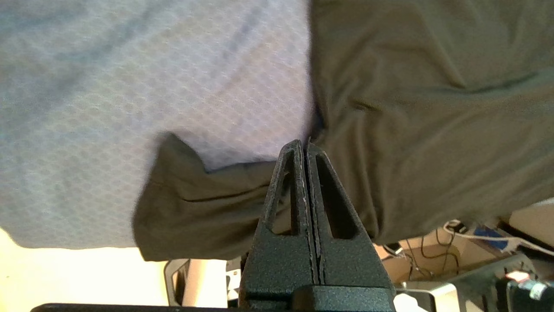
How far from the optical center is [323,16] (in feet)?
0.694

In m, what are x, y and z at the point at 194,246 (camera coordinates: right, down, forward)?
(-0.076, 0.079, 0.262)

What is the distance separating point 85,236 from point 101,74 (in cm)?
14.5

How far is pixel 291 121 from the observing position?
0.770 feet

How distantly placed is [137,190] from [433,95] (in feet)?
0.901

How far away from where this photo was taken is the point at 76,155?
0.191 metres

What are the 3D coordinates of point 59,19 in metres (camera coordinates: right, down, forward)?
(-0.122, -0.080, 0.157)

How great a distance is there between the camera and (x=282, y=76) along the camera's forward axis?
0.217m

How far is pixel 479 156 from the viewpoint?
1.084ft

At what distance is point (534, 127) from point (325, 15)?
31.5 cm

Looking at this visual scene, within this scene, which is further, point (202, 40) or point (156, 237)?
point (156, 237)

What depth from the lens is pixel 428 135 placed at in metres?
0.284

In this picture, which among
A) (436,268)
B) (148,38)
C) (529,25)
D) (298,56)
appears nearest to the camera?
(148,38)

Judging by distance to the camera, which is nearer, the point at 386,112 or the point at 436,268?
the point at 386,112

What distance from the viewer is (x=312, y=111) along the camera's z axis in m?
0.238

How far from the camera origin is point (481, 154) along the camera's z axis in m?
0.330

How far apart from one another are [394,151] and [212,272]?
0.546m

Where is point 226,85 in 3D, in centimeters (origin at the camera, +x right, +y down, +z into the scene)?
(-3.6, -5.4, 20.1)

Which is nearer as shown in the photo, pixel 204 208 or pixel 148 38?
pixel 148 38

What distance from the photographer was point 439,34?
9.98 inches

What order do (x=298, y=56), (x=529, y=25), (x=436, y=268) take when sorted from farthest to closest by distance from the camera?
(x=436, y=268) → (x=529, y=25) → (x=298, y=56)

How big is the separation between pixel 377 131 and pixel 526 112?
21.2 centimetres

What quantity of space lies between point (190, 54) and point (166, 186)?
94 millimetres
